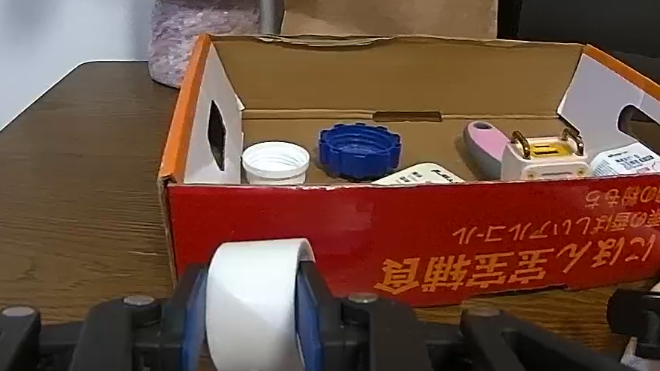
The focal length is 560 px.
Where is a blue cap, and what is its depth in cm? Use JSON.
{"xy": [361, 149], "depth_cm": 35.5}
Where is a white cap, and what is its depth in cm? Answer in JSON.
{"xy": [275, 161], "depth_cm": 34.6}
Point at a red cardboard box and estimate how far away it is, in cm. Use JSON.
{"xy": [440, 231], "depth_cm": 22.1}
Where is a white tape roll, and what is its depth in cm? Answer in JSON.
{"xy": [250, 303], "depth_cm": 12.4}
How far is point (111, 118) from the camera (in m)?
0.45
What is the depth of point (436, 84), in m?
0.44
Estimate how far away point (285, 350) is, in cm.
12.2
